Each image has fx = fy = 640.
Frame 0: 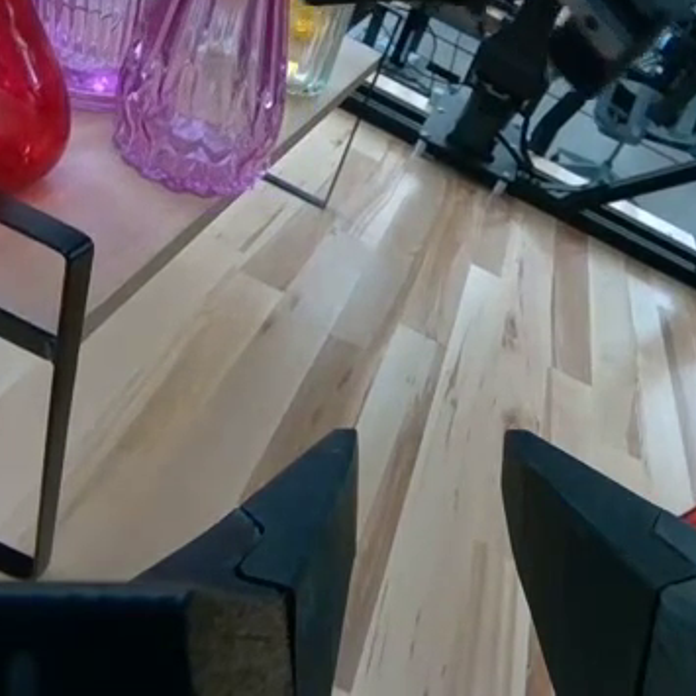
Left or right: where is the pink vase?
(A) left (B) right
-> (A) left
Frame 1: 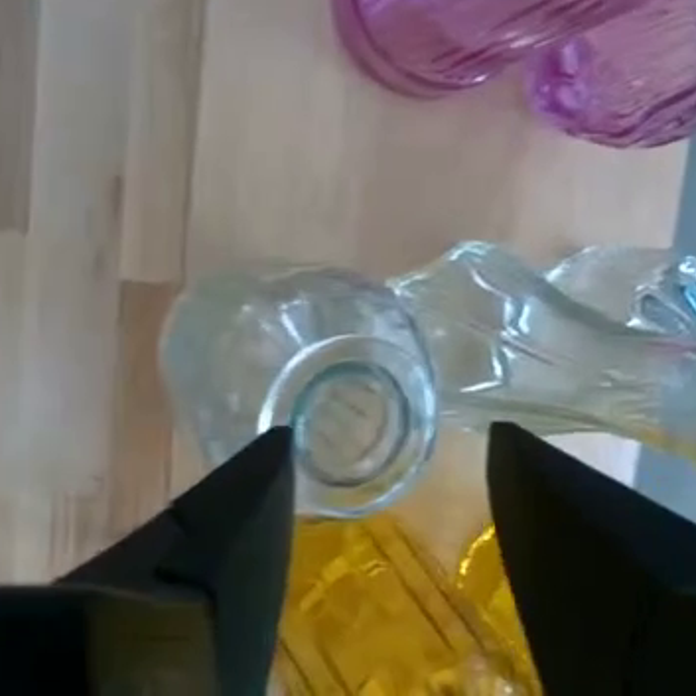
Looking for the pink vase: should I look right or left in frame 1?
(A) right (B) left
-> (A) right
